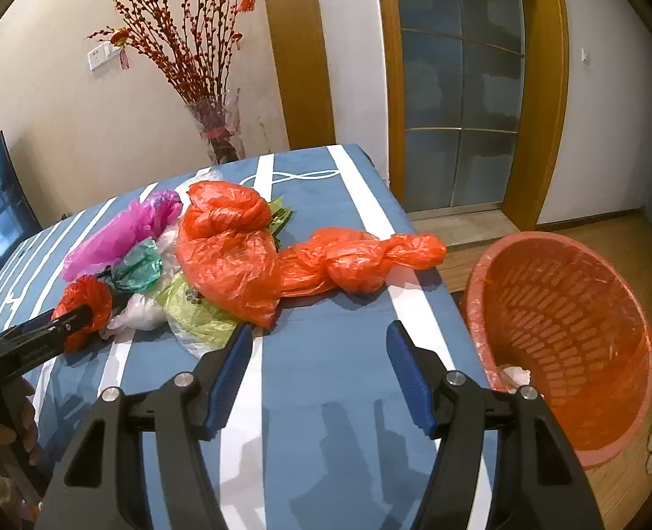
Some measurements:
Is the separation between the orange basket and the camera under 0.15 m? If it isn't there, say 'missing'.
No.
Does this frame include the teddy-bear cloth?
No.
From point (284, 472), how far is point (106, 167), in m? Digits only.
1.198
